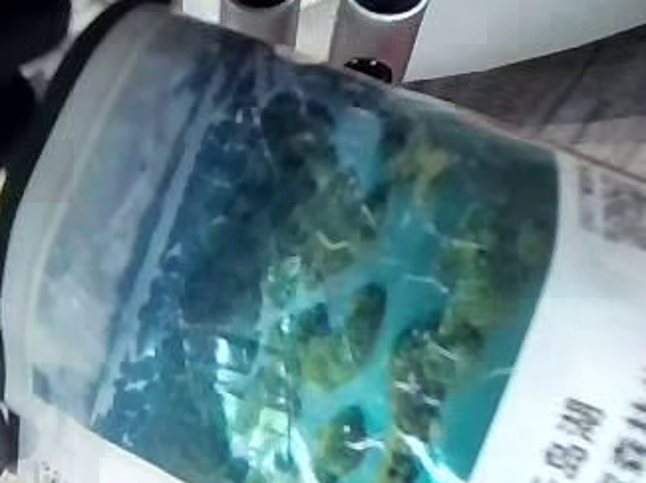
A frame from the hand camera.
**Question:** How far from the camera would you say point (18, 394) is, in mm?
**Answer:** 77

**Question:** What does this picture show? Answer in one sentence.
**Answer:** It shows a close-up of a glossy item printed with a landscape of islands and teal water, along with some Chinese text.

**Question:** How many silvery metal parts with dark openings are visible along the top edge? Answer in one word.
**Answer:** Two

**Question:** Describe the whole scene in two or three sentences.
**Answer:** A shiny item printed with a scenic picture of green islands in blue-green water fills most of the view, with white areas and dark Chinese characters toward the right. Silvery metal parts with dark openings show at the top edge. A grey, streaky surface is visible at the upper right.

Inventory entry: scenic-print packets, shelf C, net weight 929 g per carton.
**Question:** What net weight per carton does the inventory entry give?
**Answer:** The entry gives a net weight of 929 g per carton.

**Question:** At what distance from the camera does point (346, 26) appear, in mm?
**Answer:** 119

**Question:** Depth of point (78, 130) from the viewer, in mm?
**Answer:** 75

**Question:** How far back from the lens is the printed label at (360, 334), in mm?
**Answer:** 76

